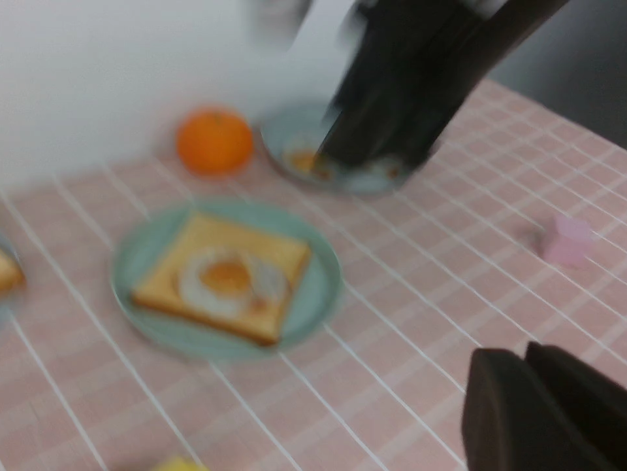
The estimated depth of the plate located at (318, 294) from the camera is 19.4 in.
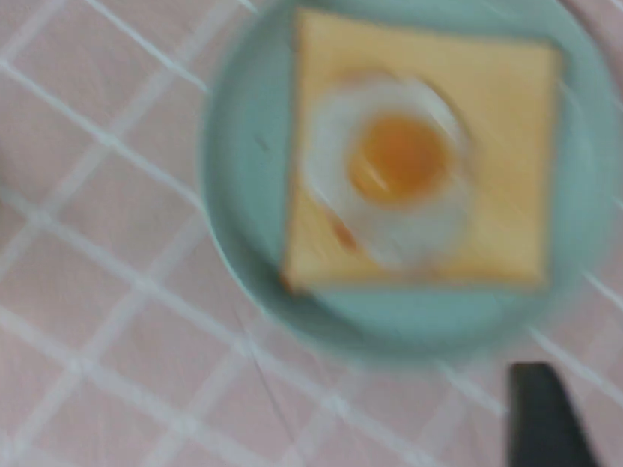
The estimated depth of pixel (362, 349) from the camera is 11.6 in.
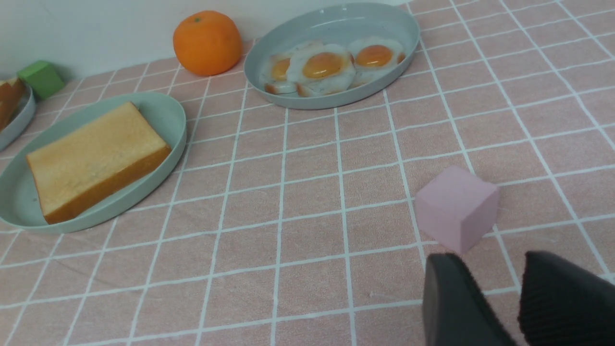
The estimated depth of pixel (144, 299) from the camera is 12.0 in.
